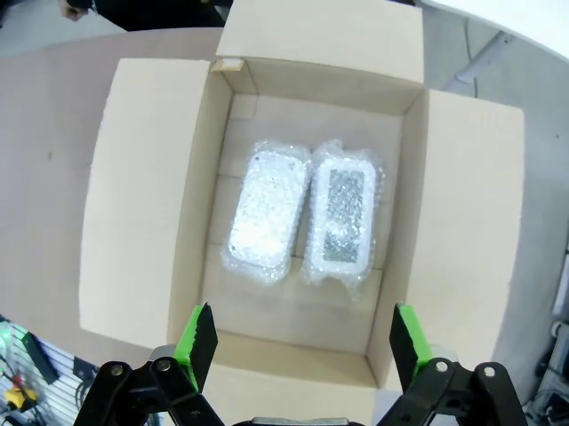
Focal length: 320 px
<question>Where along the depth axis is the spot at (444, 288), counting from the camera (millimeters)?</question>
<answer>roughly 311 millimeters</answer>
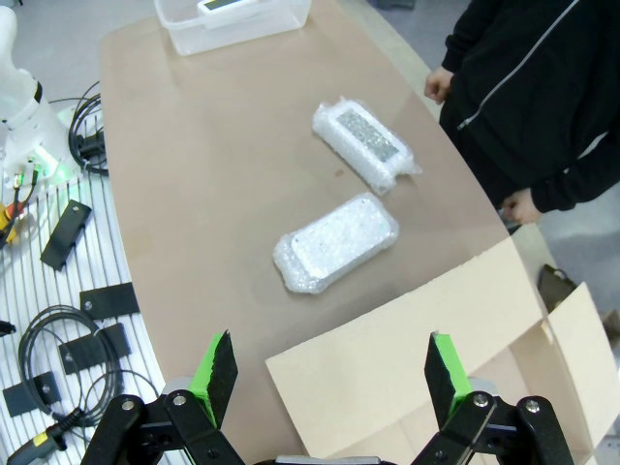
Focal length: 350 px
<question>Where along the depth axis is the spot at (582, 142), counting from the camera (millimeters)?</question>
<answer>roughly 490 millimeters</answer>
